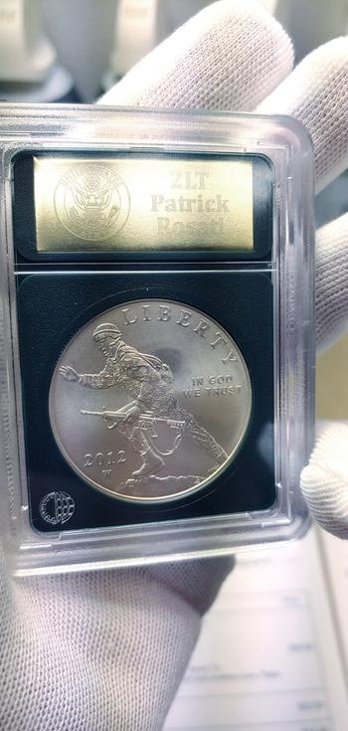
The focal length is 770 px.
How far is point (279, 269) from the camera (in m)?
0.150
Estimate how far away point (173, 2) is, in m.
0.191
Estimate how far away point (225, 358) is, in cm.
14.9
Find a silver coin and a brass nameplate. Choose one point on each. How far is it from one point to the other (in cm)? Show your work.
Silver coin: at (149, 401), depth ≈ 14.6 cm
Brass nameplate: at (141, 203), depth ≈ 14.4 cm
Difference in the image plane ≈ 3.7 cm
Depth difference = 14.6 - 14.4 = 0.2 cm
Total distance = √(difference in the image plane² + depth difference²) = √(3.7² + 0.2²) = 3.7 cm
